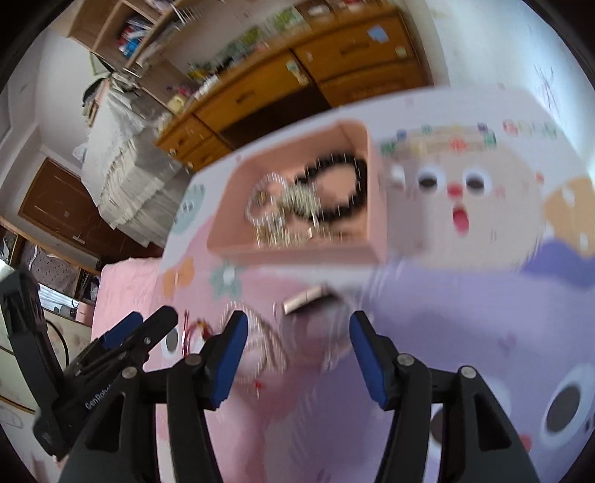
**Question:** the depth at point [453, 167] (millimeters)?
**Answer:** 160

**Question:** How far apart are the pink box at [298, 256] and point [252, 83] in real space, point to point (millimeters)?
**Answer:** 729

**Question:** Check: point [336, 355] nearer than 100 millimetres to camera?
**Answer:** no

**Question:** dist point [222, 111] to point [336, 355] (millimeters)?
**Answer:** 904

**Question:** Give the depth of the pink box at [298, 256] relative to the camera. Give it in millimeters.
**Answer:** 182

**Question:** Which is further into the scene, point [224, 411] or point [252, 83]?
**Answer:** point [252, 83]

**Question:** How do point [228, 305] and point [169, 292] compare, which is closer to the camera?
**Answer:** point [228, 305]

